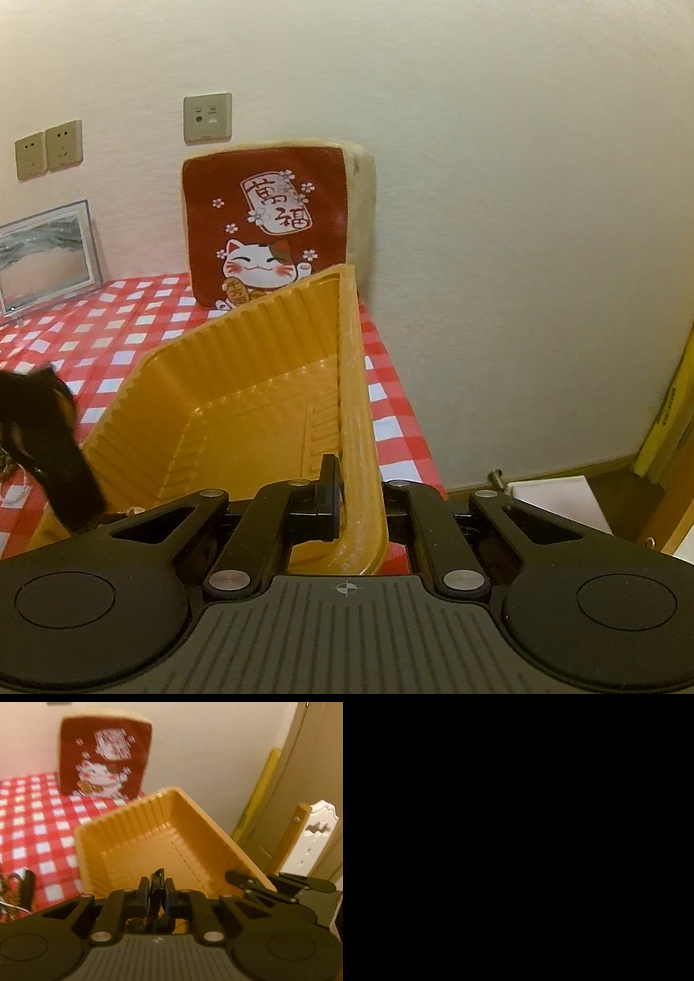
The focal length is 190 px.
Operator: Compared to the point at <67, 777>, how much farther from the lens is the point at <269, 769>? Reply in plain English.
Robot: About 878 mm further away.
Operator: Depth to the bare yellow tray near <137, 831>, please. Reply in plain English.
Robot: It's roughly 374 mm from the lens.
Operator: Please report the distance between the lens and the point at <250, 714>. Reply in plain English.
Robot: Estimated at 874 mm.
